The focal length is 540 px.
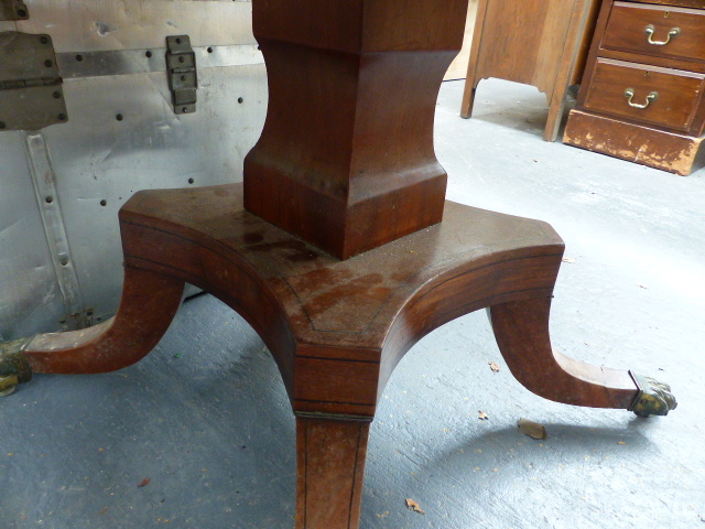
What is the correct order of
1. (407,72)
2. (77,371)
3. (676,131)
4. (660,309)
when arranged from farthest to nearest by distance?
(676,131)
(660,309)
(77,371)
(407,72)

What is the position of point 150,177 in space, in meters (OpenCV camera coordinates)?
(-0.35, -0.15, 0.95)

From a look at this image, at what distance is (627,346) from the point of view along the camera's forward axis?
1.08 metres

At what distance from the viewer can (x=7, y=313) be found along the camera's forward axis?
866mm

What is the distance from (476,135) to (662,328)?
1.50 m

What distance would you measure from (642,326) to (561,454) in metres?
0.47

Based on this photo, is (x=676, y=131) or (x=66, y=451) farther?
(x=676, y=131)

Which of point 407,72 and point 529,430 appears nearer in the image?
point 407,72

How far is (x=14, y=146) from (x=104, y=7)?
0.78 ft

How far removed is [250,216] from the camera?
66 centimetres

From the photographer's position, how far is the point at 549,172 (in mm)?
2033

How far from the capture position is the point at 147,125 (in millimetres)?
905

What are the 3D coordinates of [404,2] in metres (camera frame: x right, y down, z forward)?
(0.05, -0.23, 0.48)

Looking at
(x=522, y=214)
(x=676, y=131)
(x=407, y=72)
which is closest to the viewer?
(x=407, y=72)

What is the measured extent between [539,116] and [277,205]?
262 cm

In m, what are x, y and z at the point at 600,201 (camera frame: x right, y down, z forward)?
(0.82, -0.21, 1.79)

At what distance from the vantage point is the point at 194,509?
0.69m

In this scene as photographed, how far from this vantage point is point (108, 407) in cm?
83

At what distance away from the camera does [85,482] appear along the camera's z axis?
71 centimetres

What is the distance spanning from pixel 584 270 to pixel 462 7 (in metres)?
0.98

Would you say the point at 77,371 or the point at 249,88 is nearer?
the point at 77,371

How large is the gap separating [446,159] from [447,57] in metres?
1.56

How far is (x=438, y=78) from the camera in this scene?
580 mm
